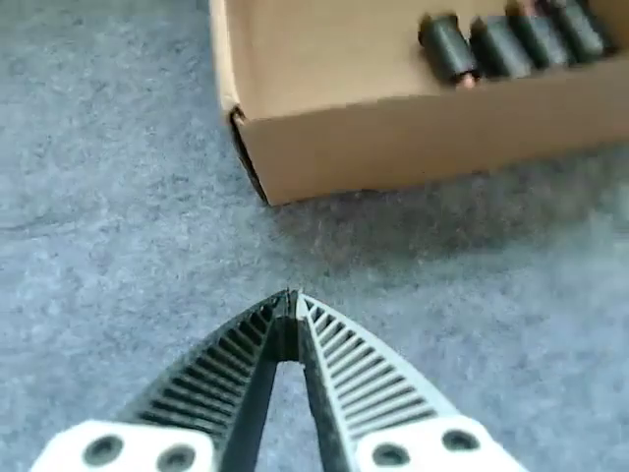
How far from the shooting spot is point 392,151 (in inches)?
6.33

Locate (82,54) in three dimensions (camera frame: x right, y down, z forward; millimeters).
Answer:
(-127, -98, 242)

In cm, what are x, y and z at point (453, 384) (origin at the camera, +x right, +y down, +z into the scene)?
(4.7, 5.1, 15.2)

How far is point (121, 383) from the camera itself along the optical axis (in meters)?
0.166

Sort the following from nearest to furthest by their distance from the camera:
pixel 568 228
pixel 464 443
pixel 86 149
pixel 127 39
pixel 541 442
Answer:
pixel 464 443, pixel 541 442, pixel 568 228, pixel 86 149, pixel 127 39

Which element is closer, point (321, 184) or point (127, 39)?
point (321, 184)

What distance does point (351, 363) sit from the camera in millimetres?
98

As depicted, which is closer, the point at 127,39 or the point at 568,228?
the point at 568,228

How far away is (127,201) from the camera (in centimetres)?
19.9

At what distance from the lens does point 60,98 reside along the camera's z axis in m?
0.231

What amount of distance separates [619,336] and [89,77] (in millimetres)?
265

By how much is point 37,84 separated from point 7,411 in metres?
0.166

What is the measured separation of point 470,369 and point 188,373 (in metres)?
0.102

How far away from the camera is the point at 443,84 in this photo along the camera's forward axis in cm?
20.3

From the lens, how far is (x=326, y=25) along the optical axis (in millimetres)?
224

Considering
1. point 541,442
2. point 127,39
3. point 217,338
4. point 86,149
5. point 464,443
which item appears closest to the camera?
point 464,443

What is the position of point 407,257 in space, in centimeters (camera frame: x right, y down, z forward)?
(3.6, 0.9, 17.3)

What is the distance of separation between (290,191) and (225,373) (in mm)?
95

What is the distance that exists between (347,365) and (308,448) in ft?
0.222

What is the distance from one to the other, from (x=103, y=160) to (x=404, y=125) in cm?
14.3

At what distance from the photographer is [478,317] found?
0.525 feet

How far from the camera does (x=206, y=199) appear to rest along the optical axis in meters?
0.194
